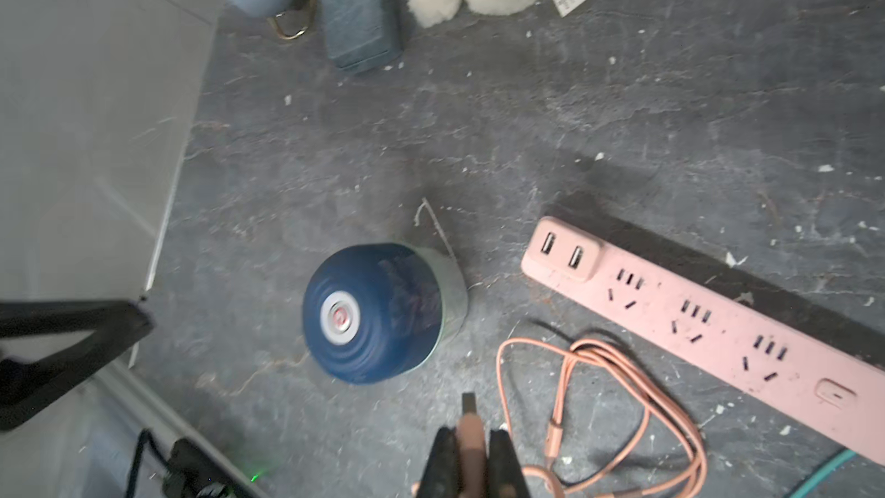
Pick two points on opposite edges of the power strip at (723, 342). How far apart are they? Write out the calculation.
Physical size ~ 4.4 cm
Edge pixels: (709, 373), (741, 304)
Size in the image = sqrt((741 - 709)**2 + (373 - 304)**2) = 76 px
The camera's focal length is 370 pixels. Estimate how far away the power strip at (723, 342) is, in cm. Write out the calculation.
Depth = focal length * physical size / size in the image = 370 * 4.4 / 76 = 21.4 cm
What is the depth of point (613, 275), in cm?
25.4
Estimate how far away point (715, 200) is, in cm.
25.9
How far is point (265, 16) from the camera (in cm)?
35.4
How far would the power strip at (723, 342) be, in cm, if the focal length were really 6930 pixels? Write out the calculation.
Depth = focal length * physical size / size in the image = 6930 * 4.4 / 76 = 401.2 cm
